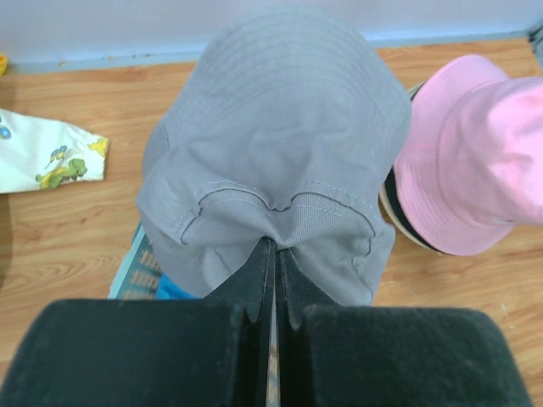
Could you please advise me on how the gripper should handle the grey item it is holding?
Please keep a gentle but steady grip on the fabric and move it slowly so it doesn't slip or snag on the things nearby.
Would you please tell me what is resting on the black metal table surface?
The surface is actually light brown and looks like wood, and it has hats and a few other items on it.
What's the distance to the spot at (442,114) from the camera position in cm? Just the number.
41.4
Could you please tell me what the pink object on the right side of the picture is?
It looks like a pink fabric hat with a brim.
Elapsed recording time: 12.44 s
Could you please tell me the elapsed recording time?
The elapsed recording time is 12.44 s.
